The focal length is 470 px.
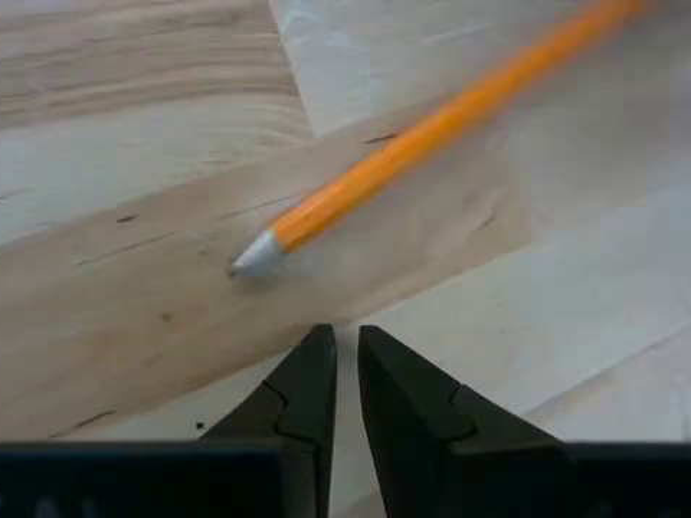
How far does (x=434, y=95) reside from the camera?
0.380 feet

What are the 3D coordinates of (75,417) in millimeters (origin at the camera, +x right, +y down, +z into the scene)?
(-58, 34, 94)

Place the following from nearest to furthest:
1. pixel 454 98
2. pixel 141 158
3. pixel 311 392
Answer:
pixel 311 392 < pixel 141 158 < pixel 454 98

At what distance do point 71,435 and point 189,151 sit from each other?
66 millimetres

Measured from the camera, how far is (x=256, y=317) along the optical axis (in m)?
0.10

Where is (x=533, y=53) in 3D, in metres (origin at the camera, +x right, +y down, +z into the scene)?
(0.048, -0.053, 0.124)

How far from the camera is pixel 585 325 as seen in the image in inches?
5.39

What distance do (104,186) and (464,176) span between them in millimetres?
84

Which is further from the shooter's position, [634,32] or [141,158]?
[634,32]

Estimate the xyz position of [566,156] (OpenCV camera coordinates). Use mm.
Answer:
(59, -28, 130)

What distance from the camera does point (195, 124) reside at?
9.8 centimetres

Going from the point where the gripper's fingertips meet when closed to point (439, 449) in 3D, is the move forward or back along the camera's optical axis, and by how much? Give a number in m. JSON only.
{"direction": "back", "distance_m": 0.049}

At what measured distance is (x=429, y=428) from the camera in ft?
0.21

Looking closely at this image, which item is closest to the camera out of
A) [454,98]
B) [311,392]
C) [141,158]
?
[311,392]

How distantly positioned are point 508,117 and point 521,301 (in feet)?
0.16

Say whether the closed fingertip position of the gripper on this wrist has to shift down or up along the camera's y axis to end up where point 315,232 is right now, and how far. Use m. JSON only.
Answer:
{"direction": "up", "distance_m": 0.026}

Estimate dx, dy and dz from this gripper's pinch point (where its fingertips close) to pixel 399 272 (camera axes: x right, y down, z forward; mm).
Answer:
(13, -17, 6)

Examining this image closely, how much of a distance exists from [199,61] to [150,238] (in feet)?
0.13

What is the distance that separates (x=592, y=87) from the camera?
0.432 feet

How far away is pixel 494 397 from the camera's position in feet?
0.42

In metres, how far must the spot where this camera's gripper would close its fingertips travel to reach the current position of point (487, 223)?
0.05

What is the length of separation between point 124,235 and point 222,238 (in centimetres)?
2.0

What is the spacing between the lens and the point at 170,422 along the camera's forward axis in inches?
3.95

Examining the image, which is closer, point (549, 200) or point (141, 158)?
point (141, 158)

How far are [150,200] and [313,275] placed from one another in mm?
40

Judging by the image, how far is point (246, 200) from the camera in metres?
0.10

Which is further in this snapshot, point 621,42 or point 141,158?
point 621,42
